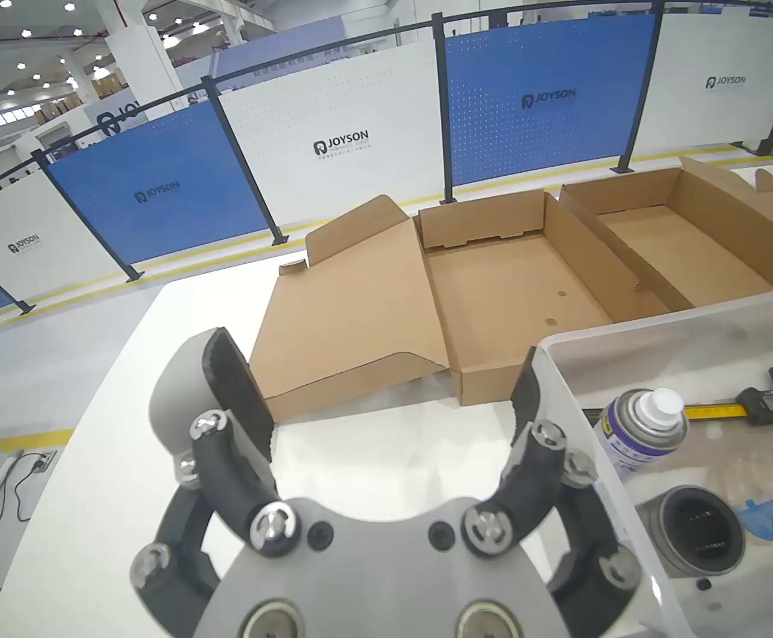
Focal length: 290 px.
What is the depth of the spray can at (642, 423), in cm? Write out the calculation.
Physical span ≈ 4.4 cm
Opposite edges: (626, 391), (660, 457)
Span in pixels = √((660 − 626)² + (457 − 391)²) = 74 px
Distance = focal length × physical span / span in pixels = 290 × 4.4 / 74 = 17.2 cm
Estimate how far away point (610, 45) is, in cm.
168.4
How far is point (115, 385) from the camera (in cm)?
43.5
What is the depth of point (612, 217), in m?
0.479
